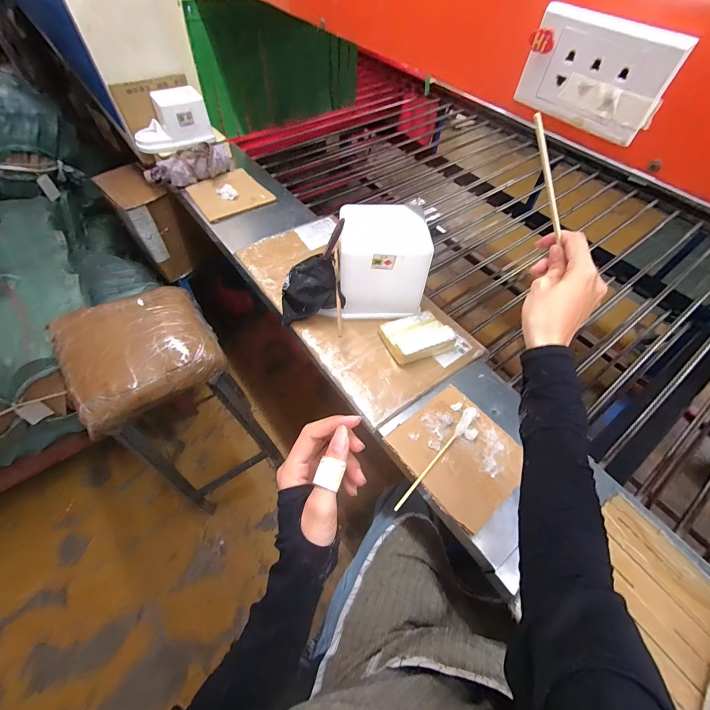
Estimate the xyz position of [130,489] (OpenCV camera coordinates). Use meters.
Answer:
(-0.763, 0.457, 1.146)

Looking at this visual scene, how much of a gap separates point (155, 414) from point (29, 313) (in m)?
0.454

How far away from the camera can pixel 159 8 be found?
2.596 feet

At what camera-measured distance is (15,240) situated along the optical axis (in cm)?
99.3

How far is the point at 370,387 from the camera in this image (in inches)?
22.42

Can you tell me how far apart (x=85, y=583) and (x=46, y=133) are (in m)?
1.410

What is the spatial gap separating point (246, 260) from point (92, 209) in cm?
108.0

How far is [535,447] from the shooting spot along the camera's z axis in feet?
1.065

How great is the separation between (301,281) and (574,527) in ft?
1.711

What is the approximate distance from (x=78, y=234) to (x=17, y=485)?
2.929 feet

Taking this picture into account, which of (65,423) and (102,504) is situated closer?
(65,423)

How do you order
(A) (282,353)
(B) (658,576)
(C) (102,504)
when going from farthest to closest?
(A) (282,353) > (C) (102,504) > (B) (658,576)

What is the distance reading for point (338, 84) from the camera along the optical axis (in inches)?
45.08

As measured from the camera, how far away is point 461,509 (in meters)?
0.469

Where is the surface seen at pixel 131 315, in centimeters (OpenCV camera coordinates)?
(-46.6, -8.2, 70.3)

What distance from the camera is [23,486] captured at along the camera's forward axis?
3.605ft

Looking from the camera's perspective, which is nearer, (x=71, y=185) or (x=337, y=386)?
(x=337, y=386)

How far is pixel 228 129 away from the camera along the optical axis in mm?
1045

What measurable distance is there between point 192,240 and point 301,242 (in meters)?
0.628

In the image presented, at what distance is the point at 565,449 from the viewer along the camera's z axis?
302 mm

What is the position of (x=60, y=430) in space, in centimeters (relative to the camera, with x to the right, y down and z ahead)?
(-88.8, 22.8, 101.5)

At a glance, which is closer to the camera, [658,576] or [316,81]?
[658,576]

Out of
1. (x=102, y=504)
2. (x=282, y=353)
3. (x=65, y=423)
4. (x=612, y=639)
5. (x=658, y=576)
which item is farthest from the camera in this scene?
(x=282, y=353)
